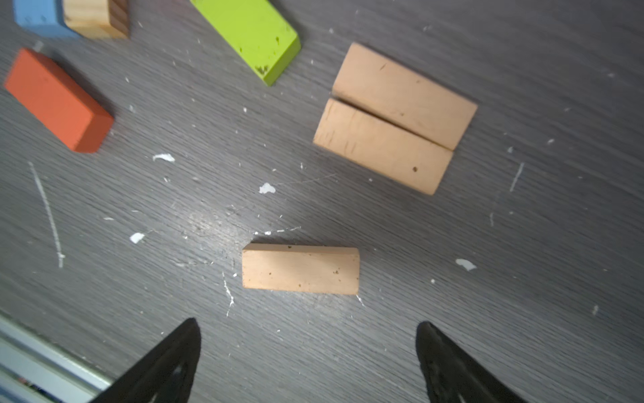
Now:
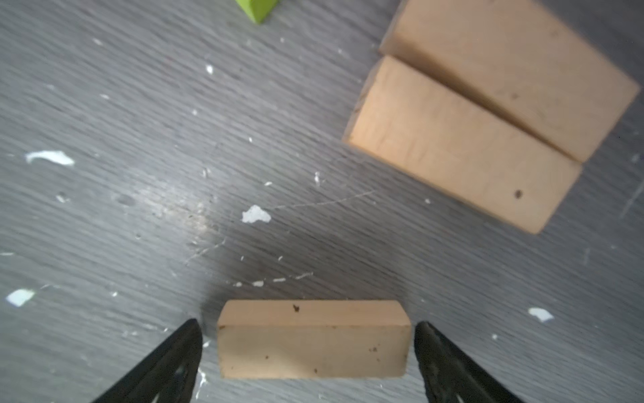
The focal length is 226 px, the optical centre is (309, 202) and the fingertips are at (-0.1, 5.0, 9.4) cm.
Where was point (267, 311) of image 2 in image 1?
[272, 247]
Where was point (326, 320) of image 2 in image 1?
[306, 251]
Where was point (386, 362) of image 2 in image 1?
[345, 282]
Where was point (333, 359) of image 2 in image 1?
[310, 277]
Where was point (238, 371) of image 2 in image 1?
[253, 282]
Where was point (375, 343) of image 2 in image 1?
[336, 267]
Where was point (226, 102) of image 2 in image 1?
[252, 126]
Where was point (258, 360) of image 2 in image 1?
[265, 275]
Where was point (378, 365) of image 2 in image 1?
[339, 284]
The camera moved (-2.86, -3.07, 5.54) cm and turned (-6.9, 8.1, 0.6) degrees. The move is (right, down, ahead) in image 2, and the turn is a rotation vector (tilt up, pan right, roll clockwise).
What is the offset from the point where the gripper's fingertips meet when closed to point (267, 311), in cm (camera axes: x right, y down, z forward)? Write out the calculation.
In image 1: (272, 247)
Lens distortion: small
With the camera's turn undone = (272, 247) rotated by (6.9, -8.1, -0.6) degrees = (239, 221)
Parallax in y = 221 - 311 = -90 px
Pixels from centre = 221 - 202 = 19 px
Depth = (focal length * move down - pixels from centre * move ahead) / parallax = (226 * (-3.07) - 19 * 5.54) / (-90) = (-693.82 - 105.26) / (-90) = -799.08 / (-90) = 8.9 cm
Right of the camera ≈ -1.6 cm
Down from the camera ≈ 4.0 cm
From the fingertips = (right, down, depth) - fingertips = (-1.6, 4.0, 8.9) - (-0.1, 5.0, 9.4) = (-1.5, -1.0, -0.5) cm
Between the fingers? maybe
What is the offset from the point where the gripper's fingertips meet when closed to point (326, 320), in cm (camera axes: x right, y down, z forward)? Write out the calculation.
In image 1: (306, 251)
Lens distortion: small
With the camera's turn undone = (306, 251) rotated by (6.9, -8.1, -0.6) degrees = (274, 224)
Parallax in y = 224 - 320 = -96 px
Pixels from centre = 224 - 202 = 22 px
Depth = (focal length * move down - pixels from centre * move ahead) / parallax = (226 * (-3.07) - 22 * 5.54) / (-96) = (-693.82 - 121.88) / (-96) = -815.7 / (-96) = 8.5 cm
Right of the camera ≈ 0.7 cm
Down from the camera ≈ 4.1 cm
From the fingertips = (right, down, depth) - fingertips = (0.7, 4.1, 8.5) - (-0.1, 5.0, 9.4) = (0.8, -0.9, -0.9) cm
Between the fingers? maybe
